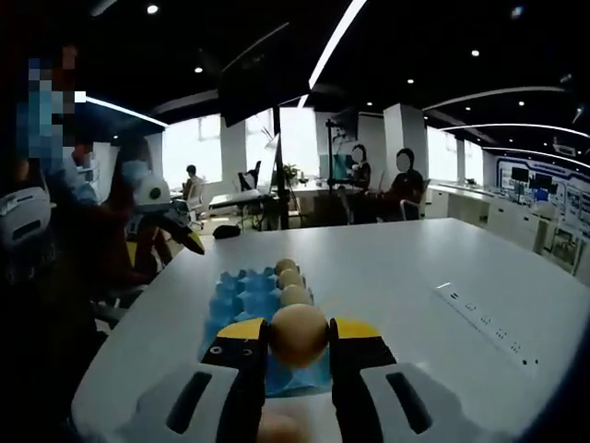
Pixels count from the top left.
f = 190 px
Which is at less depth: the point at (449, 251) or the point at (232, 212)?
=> The point at (449, 251), it seems.
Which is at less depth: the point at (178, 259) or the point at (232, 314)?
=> The point at (232, 314), it seems.
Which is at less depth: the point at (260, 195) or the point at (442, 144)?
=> The point at (260, 195), it seems.
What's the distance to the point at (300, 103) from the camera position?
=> Roughly 3915 mm from the viewpoint.
